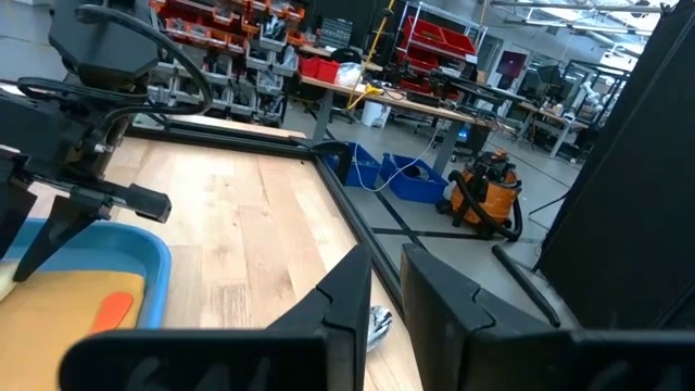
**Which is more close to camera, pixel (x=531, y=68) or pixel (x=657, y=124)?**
pixel (x=657, y=124)

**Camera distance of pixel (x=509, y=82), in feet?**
16.1

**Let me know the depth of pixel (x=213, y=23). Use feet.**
6.8

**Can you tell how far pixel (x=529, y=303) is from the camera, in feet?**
6.6

